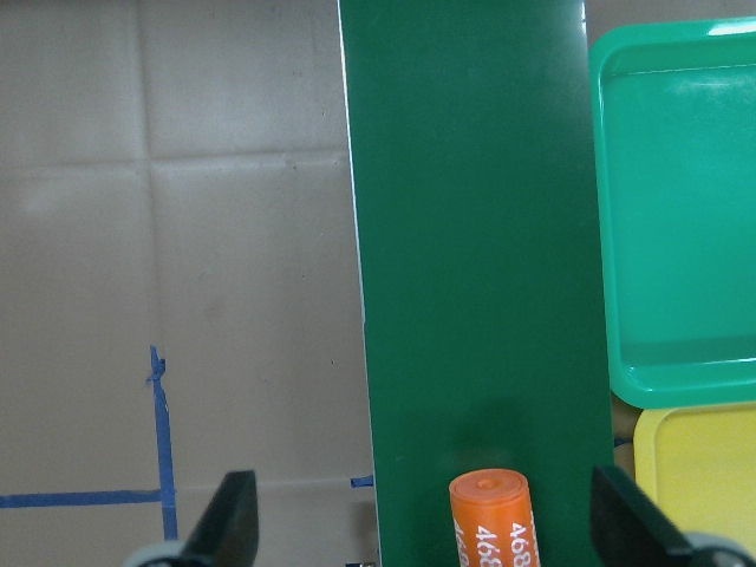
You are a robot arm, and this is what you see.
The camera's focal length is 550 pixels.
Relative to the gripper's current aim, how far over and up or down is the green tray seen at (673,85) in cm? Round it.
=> 20 cm right and 18 cm up to line up with the green tray.
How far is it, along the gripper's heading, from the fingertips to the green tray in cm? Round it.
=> 25 cm ahead.
